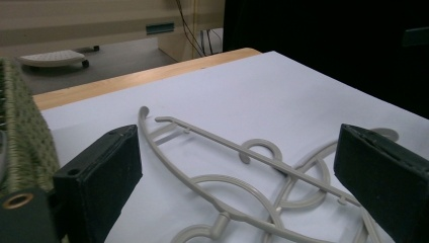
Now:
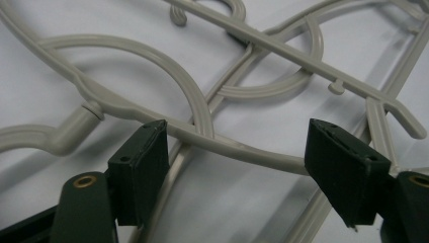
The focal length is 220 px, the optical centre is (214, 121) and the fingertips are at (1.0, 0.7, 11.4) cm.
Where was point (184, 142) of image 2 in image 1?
[269, 233]
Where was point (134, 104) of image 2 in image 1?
[245, 214]
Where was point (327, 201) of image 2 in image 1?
out of view
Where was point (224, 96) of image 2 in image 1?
[281, 207]
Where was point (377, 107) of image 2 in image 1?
[366, 213]
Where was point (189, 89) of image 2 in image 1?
[266, 204]
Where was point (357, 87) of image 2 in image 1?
[354, 201]
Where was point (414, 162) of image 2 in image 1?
out of view
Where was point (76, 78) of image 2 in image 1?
[215, 200]
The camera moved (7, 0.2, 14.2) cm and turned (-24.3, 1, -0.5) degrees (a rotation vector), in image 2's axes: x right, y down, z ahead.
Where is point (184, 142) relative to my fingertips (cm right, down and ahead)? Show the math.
Same point in image 1: (269, 233)
Lens distortion: small
Without the rotation = (269, 233) rotated by (24.3, -1, 0.5) degrees = (259, 131)
Disparity in x = 259 − 184 = 75 px
Pixels from centre = 259 − 214 = 45 px
Depth = (focal length × move right − pixels from centre × move ahead) / disparity = (220 × 7 − 45 × 14.2) / 75 = (1540 − 639) / 75 = 901 / 75 = 12.0 cm
Right of the camera = (x − centre x) × depth / focal length = (184 − 214) × 12.0 / 220 = -1.6 cm
Down from the camera = (y − centre y) × depth / focal length = (142 − 121) × 12.0 / 220 = 1.1 cm
From the fingertips = (right, down, depth) − fingertips = (-1.6, 1.1, 12.0) − (1.0, 0.7, 11.4) = (-2.6, 0.4, 0.6) cm
If I closed now, would that point be between the fingertips? maybe
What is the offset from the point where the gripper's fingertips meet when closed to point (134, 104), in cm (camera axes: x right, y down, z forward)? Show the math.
Same point in image 1: (245, 214)
Lens distortion: small
Without the rotation = (245, 214) rotated by (24.3, -1, 0.5) degrees = (238, 116)
Disparity in x = 238 − 134 = 104 px
Pixels from centre = 238 − 214 = 24 px
Depth = (focal length × move right − pixels from centre × move ahead) / disparity = (220 × 7 − 24 × 14.2) / 104 = (1540 − 340.8) / 104 = 1199.2 / 104 = 11.5 cm
Right of the camera = (x − centre x) × depth / focal length = (134 − 214) × 11.5 / 220 = -4.2 cm
Down from the camera = (y − centre y) × depth / focal length = (104 − 121) × 11.5 / 220 = -0.9 cm
From the fingertips = (right, down, depth) − fingertips = (-4.2, -0.9, 11.5) − (1.0, 0.7, 11.4) = (-5.2, -1.6, 0.1) cm
If I closed now, would that point be between the fingertips? no
